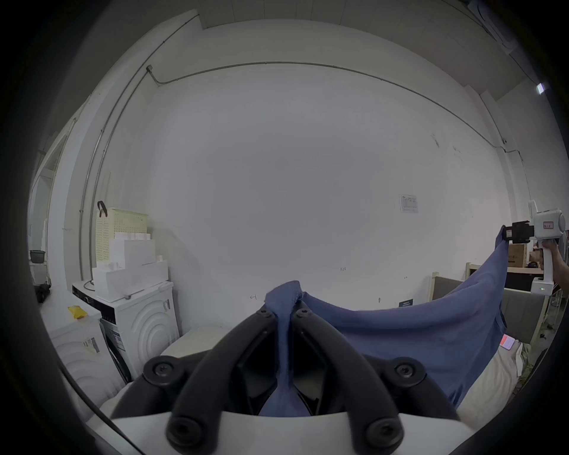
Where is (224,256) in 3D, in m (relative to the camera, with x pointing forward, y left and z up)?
(1.139, 0.429, -0.200)

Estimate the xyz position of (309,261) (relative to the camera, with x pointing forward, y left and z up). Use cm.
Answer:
(115.1, -17.4, -23.3)

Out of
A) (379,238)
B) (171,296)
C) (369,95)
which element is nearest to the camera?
(171,296)

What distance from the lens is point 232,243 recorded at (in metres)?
1.147

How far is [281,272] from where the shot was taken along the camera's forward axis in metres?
1.139

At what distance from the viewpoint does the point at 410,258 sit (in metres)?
1.173

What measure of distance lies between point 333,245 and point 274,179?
2.094 ft

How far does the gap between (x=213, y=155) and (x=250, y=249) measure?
80.8cm

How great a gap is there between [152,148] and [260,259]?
1.496 metres

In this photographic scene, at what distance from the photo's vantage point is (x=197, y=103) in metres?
1.222

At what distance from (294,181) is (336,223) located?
433 mm

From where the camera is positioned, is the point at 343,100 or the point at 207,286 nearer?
the point at 207,286

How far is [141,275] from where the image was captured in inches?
29.19

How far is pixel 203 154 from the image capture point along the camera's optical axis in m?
1.190

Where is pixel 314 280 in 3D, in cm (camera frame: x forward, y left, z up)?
(114.0, -21.2, -37.2)

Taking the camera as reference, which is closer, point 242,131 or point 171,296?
point 171,296

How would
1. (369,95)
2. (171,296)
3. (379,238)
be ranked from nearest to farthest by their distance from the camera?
(171,296), (379,238), (369,95)

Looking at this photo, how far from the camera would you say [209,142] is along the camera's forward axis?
119.8cm

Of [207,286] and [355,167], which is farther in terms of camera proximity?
[355,167]

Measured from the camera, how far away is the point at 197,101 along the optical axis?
122.3cm

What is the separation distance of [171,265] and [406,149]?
93.23 inches

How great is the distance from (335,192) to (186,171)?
3.929 ft

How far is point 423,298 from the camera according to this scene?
1.141m
